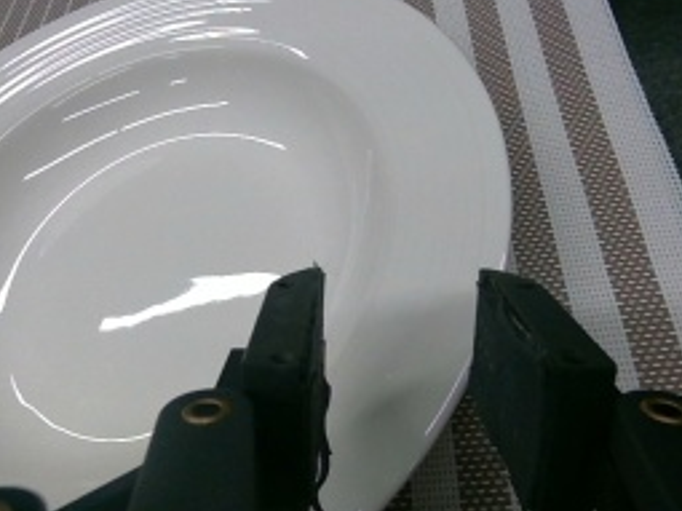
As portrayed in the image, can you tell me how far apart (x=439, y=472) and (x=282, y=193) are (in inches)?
3.87

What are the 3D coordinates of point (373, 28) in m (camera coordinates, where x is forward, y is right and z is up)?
(0.182, 0.010, 0.070)

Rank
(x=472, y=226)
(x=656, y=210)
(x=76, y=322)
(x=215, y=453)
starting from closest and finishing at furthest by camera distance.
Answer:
(x=215, y=453), (x=472, y=226), (x=656, y=210), (x=76, y=322)

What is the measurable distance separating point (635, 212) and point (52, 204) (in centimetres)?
19.4

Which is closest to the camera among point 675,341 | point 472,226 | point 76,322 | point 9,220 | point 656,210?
point 472,226

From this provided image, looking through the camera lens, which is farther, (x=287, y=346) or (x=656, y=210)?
(x=656, y=210)

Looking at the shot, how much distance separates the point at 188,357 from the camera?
170 millimetres

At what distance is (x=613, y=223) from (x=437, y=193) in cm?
6.2

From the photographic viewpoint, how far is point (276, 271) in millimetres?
177

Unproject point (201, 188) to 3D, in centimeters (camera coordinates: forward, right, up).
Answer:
(20.2, -4.8, 2.3)

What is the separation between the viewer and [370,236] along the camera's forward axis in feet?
0.487

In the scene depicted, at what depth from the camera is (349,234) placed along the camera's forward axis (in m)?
0.166

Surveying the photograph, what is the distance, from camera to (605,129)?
7.11 inches

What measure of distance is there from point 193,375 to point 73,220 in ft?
0.272

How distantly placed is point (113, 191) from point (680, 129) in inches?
37.45

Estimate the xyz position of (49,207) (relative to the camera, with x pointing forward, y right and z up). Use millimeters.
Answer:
(211, -105, 17)

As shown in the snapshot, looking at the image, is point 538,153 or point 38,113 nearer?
point 538,153

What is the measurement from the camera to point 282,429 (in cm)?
7.3

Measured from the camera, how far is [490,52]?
0.211 m

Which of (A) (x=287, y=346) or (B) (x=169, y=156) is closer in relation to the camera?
(A) (x=287, y=346)

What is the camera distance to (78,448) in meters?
0.162

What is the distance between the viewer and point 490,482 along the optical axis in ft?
0.442
